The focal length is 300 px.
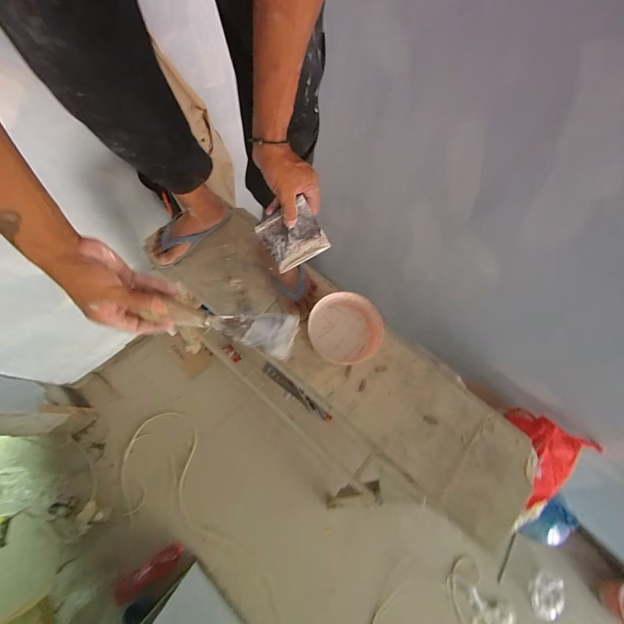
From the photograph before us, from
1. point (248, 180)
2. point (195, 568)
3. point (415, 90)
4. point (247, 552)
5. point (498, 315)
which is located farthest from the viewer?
point (247, 552)

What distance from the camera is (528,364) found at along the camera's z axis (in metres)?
1.117

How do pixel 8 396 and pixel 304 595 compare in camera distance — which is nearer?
pixel 8 396

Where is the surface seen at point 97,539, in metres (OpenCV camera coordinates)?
(-1.048, 1.112, 1.441)

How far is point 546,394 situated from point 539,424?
0.115 meters

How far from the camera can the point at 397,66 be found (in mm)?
736

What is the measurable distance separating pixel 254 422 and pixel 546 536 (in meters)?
1.526

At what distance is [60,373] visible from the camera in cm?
150.2

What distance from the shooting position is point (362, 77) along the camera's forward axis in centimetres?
79.4

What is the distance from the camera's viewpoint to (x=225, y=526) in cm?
155.1

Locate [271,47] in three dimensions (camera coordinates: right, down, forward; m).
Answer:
(-0.045, -0.294, 0.329)

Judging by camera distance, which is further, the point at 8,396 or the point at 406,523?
the point at 406,523

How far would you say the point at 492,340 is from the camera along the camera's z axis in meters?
1.238

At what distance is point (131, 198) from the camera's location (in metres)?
1.097

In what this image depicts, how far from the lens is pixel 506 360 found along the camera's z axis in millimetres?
1201

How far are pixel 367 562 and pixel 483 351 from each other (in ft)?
4.166

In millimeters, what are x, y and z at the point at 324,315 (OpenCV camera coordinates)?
(33, 10, 776)

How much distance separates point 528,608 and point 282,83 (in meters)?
2.346

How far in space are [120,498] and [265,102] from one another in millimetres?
1923

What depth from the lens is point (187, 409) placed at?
67.42 inches

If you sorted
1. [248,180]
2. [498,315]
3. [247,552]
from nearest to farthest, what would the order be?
[248,180] → [498,315] → [247,552]

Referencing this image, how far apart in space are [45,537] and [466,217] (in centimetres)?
241.0
